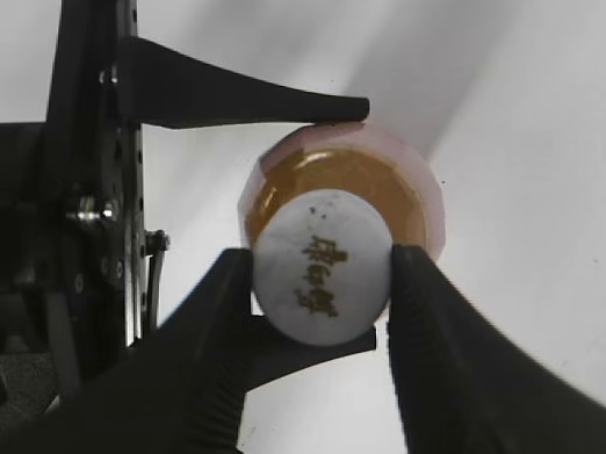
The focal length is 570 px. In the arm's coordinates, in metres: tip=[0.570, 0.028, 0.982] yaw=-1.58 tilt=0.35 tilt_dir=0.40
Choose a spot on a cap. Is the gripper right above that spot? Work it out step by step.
Cap: at (323, 267)
Where the gripper would land: (323, 289)
Error right in the picture: about 0.001 m
Error up in the picture: about 0.006 m
Picture right, in the arm's axes = (cos(yaw), sin(yaw)) = (cos(-1.58), sin(-1.58)) = (-0.009, -1.000)
Picture up, in the arm's axes = (-sin(yaw), cos(yaw)) = (1.000, -0.009)
Move = error right * picture right + error up * picture up = 0.001 * (-0.009, -1.000) + 0.006 * (1.000, -0.009) = (0.006, -0.001) m
Target = tip + move = (0.570, 0.028) + (0.006, -0.001) = (0.576, 0.027) m
Length of the move = sqrt(0.006^2 + (-0.001)^2) = 0.006 m
Lined up (within 0.02 m)? 0.006 < 0.02, so yes
